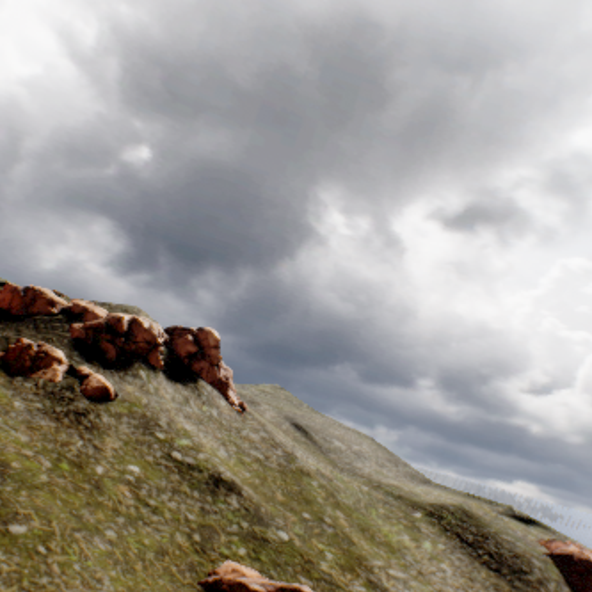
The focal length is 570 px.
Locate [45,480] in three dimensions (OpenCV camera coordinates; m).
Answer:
(-18.70, 13.99, 42.60)

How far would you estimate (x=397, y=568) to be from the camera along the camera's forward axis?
55.0m

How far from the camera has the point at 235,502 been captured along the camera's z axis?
52.5 m

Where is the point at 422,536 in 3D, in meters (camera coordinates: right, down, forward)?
(14.60, 27.92, 65.42)

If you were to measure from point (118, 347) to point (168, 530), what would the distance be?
2712 cm

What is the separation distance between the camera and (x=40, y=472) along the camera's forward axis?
43.4m

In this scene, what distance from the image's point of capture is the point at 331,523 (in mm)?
58050

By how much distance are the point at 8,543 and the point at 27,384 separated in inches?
933

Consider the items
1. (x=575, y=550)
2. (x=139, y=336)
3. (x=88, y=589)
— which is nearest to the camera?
(x=88, y=589)

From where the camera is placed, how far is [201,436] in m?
62.3

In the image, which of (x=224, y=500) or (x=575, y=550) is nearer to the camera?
(x=224, y=500)

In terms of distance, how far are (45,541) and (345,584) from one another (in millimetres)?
25183

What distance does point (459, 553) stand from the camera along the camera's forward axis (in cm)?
6458

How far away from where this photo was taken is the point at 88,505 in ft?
139

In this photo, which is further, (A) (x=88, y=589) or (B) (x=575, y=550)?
(B) (x=575, y=550)

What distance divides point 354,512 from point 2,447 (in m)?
37.6

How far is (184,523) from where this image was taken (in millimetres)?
46570

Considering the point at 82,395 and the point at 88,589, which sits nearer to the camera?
the point at 88,589

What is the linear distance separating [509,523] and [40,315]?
67.8 metres

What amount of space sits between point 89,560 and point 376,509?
39.9 meters

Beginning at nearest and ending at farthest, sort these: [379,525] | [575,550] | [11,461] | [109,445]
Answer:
1. [11,461]
2. [109,445]
3. [379,525]
4. [575,550]

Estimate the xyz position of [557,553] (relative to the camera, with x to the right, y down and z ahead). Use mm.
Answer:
(32937, 32706, 71303)

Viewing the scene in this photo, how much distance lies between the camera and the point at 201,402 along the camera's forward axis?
70597 mm
